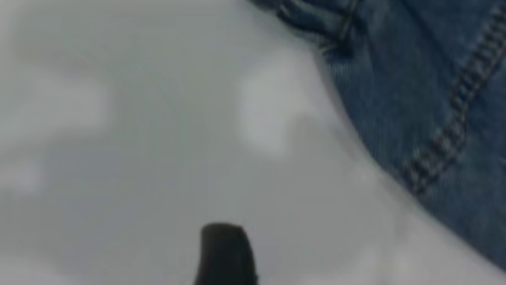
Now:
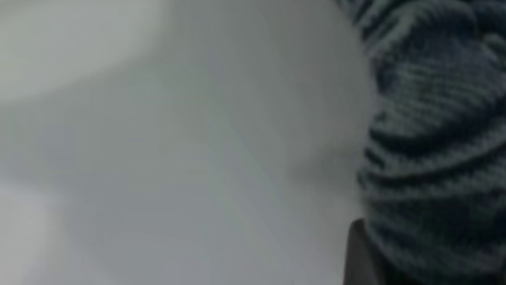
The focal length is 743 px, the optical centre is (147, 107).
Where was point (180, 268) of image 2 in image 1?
[254, 180]
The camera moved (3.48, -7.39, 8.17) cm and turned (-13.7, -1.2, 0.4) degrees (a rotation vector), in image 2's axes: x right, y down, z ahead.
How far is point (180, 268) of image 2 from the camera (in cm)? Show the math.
Same point in image 1: (254, 180)
Lens distortion: small
Without the rotation = (254, 180) rotated by (13.7, 1.2, -0.4) degrees = (271, 1)
Parallax in y = 1 − 268 = -267 px
Pixels from centre = 1 − 107 = -106 px
Depth = (focal length × move down − pixels from centre × move ahead) / parallax = (743 × (-7.39) − (-106) × 8.17) / (-267) = (-5490.77 − (-866.02)) / (-267) = -4624.75 / (-267) = 17.3 cm
